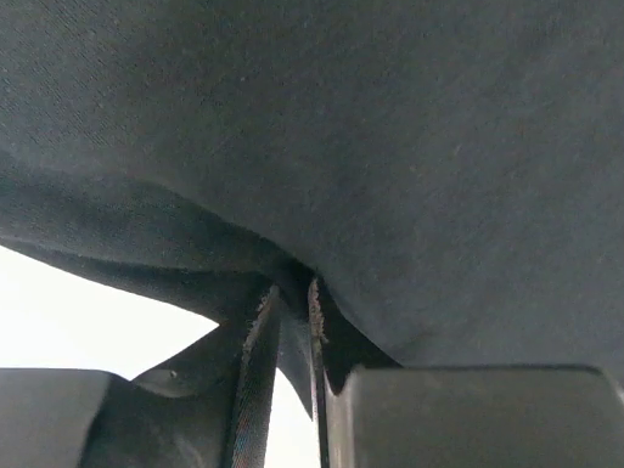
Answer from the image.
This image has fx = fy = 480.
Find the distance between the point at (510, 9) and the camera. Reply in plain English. The range from the camera to the point at (510, 9) is 4.5 inches.
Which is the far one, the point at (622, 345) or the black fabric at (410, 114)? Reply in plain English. Given the point at (622, 345) and the black fabric at (410, 114), the farther one from the lens is the point at (622, 345).
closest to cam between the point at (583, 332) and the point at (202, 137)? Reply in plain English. For the point at (583, 332) versus the point at (202, 137), closer to the camera is the point at (202, 137).
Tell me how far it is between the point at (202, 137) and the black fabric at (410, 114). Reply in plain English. The straight-line distance between the point at (202, 137) and the black fabric at (410, 114) is 2.1 inches.
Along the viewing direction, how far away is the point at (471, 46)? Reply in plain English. Relative to the camera, the point at (471, 46) sits at a depth of 4.6 inches.
